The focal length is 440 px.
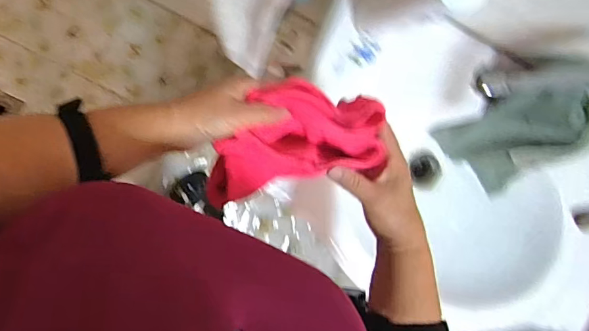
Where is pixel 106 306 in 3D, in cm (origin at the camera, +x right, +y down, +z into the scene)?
(-8.3, 6.2, 19.2)

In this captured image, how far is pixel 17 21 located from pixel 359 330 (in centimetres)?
128.5

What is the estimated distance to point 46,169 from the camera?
0.322 metres

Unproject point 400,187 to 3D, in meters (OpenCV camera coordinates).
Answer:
(0.102, 0.020, 0.461)

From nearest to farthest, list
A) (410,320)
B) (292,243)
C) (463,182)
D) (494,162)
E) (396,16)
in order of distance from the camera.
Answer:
(410,320) < (396,16) < (494,162) < (463,182) < (292,243)

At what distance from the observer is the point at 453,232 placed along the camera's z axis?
894mm

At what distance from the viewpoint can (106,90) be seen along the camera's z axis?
1232 mm

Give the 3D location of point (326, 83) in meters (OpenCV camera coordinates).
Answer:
(0.044, -0.121, 0.648)

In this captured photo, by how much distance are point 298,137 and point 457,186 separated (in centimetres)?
51.1

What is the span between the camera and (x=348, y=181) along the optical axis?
0.437 meters

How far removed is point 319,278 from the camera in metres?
0.338

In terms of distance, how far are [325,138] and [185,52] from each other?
96.0cm

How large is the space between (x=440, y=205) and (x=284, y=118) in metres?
0.570

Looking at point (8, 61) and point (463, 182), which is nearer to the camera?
point (463, 182)

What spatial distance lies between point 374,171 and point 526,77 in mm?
338

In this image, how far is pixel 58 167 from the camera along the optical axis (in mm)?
327

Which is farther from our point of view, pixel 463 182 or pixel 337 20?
pixel 463 182

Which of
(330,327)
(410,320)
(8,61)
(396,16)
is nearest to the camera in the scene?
(330,327)

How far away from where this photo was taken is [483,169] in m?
0.824

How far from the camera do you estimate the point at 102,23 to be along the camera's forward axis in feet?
3.987

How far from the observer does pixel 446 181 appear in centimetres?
89.9

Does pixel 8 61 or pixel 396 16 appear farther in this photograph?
pixel 8 61

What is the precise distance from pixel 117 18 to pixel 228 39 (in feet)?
3.275
